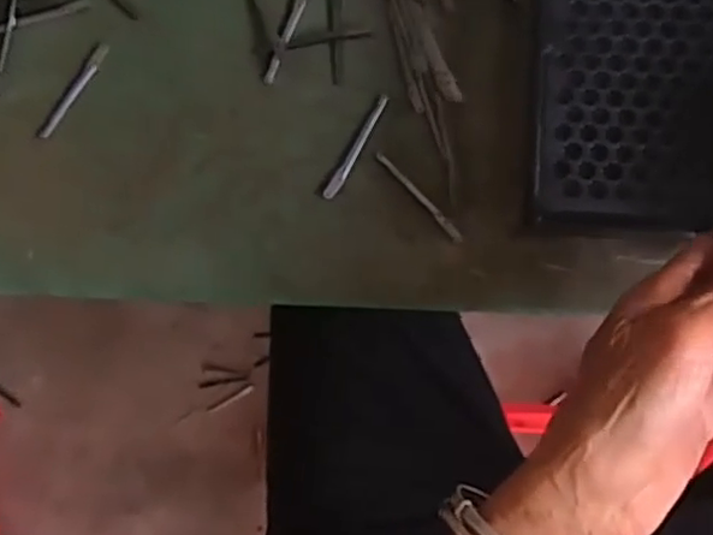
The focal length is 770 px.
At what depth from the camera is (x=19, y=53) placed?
1.582 ft

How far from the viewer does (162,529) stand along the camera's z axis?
107.1 centimetres

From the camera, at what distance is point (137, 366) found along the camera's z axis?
1.056 m

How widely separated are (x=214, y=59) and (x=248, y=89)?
0.097ft

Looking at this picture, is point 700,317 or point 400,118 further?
point 400,118

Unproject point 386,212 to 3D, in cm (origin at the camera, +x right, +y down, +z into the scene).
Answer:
(1.8, -3.1, 43.6)

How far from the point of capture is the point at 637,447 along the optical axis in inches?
10.56

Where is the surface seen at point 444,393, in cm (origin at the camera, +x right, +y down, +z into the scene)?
(6.2, 8.8, 54.1)

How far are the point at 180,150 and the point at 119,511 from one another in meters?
0.757

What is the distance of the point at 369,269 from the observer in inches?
17.22

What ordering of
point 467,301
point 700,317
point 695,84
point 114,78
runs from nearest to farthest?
point 700,317 < point 695,84 < point 467,301 < point 114,78

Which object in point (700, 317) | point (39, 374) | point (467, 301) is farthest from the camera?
point (39, 374)

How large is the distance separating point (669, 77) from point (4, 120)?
0.379m

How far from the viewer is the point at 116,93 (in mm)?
475

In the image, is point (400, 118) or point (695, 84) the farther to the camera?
point (400, 118)

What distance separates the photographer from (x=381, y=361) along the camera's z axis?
1.764ft

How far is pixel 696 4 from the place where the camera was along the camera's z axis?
35.6 centimetres

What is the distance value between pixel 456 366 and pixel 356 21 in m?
0.243

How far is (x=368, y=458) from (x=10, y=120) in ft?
1.020

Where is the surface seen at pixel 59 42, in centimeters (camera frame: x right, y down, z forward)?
(-17.8, -13.6, 48.1)

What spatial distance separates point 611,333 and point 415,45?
22.5 centimetres

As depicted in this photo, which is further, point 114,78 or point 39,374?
point 39,374

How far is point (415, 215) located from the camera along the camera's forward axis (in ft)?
1.418
